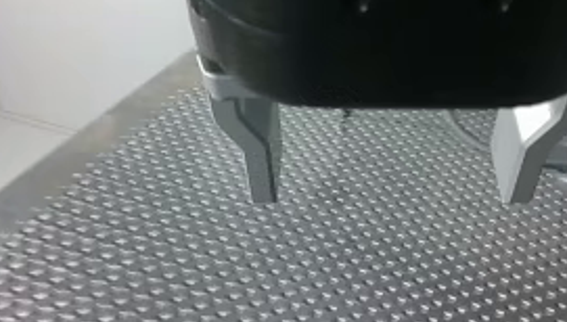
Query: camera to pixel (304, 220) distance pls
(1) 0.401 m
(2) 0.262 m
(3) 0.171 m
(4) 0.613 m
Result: (4) 0.613 m
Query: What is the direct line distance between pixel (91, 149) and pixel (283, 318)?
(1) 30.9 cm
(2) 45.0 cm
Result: (1) 30.9 cm
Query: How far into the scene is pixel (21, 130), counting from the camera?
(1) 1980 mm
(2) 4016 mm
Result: (1) 1980 mm
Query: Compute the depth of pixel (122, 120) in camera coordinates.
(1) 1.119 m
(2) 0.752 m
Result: (2) 0.752 m
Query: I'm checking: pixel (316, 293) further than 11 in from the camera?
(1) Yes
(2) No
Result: (1) Yes
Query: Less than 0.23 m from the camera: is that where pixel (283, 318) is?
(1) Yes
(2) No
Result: (2) No
